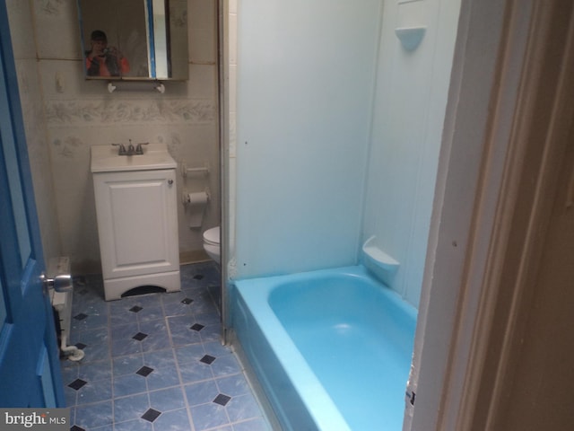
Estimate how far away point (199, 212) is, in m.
3.398
